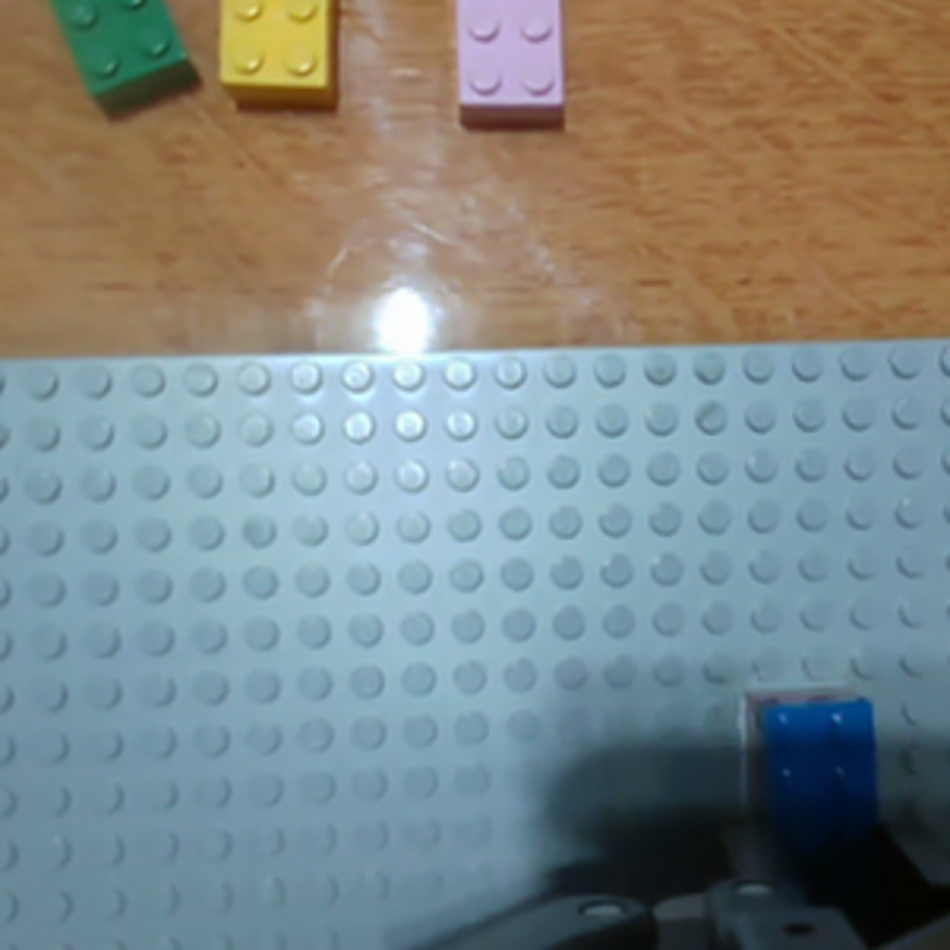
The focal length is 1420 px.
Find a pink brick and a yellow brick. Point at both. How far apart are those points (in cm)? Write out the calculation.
Pink brick: at (512, 36), depth ~ 21.9 cm
Yellow brick: at (279, 33), depth ~ 21.7 cm
Offset in the image plane ~ 3.5 cm
Depth offset = 21.9 - 21.7 = 0.2 cm
Straight-line distance = sqrt(offset in the image plane**2 + depth offset**2) = sqrt(3.5**2 + 0.2**2) = 3.5 cm
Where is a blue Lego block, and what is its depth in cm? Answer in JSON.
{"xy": [822, 771], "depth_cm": 21.7}
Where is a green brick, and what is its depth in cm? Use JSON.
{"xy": [115, 33], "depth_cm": 21.6}
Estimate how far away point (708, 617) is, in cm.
22.7
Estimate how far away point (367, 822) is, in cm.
22.3
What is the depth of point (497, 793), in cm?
22.5
